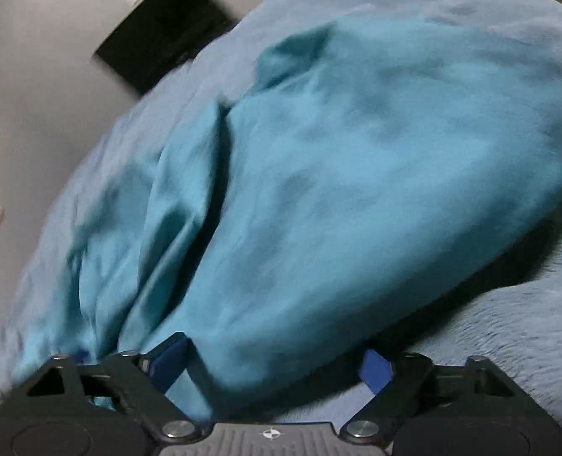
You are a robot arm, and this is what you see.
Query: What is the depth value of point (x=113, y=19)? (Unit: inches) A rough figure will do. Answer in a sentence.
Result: Seen from the camera, point (x=113, y=19) lies at a depth of 60 inches.
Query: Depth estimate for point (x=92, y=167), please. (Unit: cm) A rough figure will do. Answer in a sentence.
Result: Relative to the camera, point (x=92, y=167) sits at a depth of 89 centimetres.
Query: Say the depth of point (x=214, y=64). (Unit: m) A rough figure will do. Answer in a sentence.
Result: Point (x=214, y=64) lies at roughly 0.65 metres from the camera.
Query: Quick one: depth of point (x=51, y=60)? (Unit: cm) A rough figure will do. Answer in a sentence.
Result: The camera sees point (x=51, y=60) at a depth of 160 centimetres.
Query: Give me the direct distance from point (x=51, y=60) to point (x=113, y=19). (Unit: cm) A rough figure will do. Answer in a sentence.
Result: Point (x=51, y=60) and point (x=113, y=19) are 58 centimetres apart.
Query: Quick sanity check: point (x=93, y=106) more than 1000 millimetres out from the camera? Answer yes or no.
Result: Yes
